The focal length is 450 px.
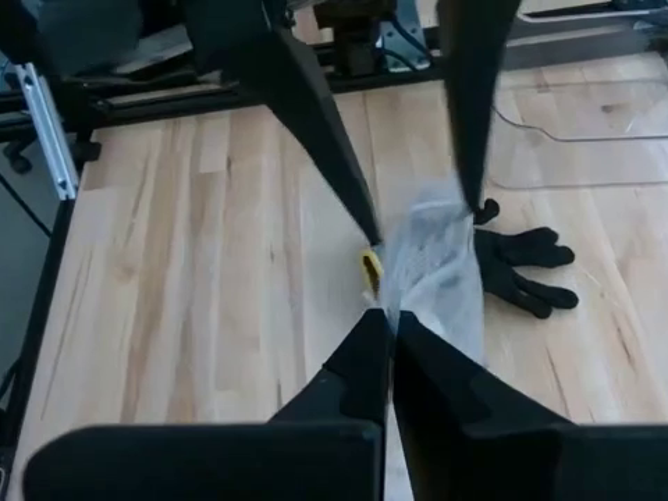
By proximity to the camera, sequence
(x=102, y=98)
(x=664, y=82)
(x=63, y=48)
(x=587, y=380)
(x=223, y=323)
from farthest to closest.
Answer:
(x=102, y=98)
(x=664, y=82)
(x=223, y=323)
(x=587, y=380)
(x=63, y=48)

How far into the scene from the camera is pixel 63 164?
548mm

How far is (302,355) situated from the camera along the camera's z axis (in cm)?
42.7

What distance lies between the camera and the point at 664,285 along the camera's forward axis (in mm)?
409

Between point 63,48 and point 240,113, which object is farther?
point 240,113

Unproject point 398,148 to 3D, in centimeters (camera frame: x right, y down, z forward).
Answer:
(7.6, -11.9, 52.3)

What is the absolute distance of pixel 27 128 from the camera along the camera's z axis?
23.59 inches

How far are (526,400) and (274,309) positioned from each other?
0.400m

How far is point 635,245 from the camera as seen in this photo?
43.0cm

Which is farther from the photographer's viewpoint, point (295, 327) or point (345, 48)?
point (345, 48)

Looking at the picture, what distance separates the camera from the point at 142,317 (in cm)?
46.8

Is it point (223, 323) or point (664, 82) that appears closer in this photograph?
point (223, 323)

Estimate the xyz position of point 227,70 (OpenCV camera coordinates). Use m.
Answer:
(-0.030, -0.051, 0.129)

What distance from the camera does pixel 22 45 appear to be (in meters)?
0.496

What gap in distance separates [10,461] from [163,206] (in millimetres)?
286

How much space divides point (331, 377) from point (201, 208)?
481mm

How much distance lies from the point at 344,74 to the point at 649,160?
0.360 m

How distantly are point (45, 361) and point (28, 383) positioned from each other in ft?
0.080

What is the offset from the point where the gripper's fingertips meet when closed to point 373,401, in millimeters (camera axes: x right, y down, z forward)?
(-8, 2, -45)

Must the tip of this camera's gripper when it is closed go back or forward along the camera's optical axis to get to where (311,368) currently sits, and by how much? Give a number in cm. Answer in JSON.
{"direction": "forward", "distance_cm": 31.2}

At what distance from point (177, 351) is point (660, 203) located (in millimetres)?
510

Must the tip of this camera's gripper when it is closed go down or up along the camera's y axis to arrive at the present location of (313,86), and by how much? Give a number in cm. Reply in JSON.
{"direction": "up", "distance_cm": 6.8}

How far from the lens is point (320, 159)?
14.5 centimetres

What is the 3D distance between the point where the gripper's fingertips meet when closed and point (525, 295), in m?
0.331

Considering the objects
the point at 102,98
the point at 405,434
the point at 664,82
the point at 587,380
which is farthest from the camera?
the point at 102,98

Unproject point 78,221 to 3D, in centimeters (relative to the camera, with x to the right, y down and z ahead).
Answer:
(-30.0, -3.4, 53.6)

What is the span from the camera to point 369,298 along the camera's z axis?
439 mm
